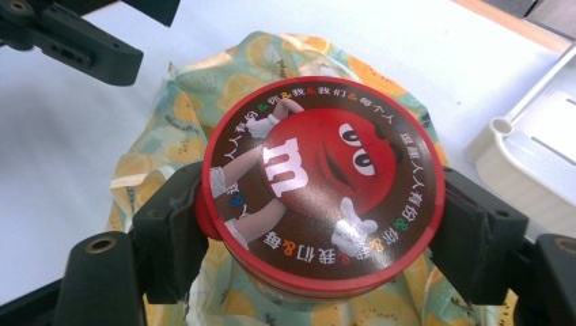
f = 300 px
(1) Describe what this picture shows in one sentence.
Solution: A round container with a red M&M's character and Chinese writing on its brown lid sits between black gripper jaws, above a crumpled patterned sheet or bag in yellow and pale green.
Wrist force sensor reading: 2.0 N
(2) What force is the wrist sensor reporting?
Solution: 2.0 N
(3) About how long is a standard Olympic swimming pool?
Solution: About 50 metres
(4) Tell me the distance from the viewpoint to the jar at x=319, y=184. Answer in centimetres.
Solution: About 7.6 cm.
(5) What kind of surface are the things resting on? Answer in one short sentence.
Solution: They are on a plain white surface.
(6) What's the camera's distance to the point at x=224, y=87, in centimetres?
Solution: 23.6 cm, roughly.
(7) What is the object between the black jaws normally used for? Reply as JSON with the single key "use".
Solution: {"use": "holding candy"}
